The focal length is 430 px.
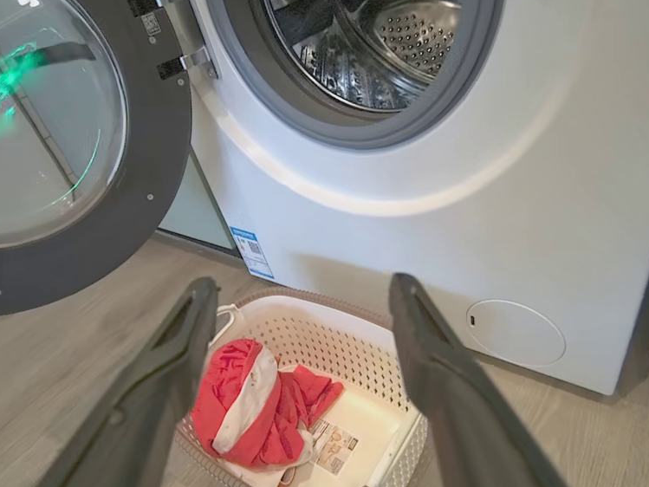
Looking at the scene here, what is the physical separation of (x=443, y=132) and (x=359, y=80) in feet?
0.751

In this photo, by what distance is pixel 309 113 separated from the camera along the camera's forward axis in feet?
1.650

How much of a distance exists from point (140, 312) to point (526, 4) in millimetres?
812

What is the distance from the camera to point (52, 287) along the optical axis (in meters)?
0.479

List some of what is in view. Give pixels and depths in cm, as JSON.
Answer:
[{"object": "basket", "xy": [352, 315], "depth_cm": 51.7}, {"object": "washing machine door", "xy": [161, 168], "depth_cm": 52.5}]

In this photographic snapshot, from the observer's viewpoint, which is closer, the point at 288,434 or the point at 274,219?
the point at 288,434

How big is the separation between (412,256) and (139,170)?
351 mm

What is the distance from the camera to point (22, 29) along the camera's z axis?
0.382 metres

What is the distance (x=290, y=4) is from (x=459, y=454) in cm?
62.7

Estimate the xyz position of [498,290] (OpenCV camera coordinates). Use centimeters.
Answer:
(19.2, 5.2, 48.1)

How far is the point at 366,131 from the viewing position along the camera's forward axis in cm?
46.4

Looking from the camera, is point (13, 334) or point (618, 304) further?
point (13, 334)

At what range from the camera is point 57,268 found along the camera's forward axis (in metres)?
0.474

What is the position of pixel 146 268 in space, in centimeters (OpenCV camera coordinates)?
(-41.5, 5.9, 96.3)

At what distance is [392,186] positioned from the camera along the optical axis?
488 mm

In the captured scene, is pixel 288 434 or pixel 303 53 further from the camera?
pixel 303 53

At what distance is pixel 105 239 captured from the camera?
50.5 centimetres

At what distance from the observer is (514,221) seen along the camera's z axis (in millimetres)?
411
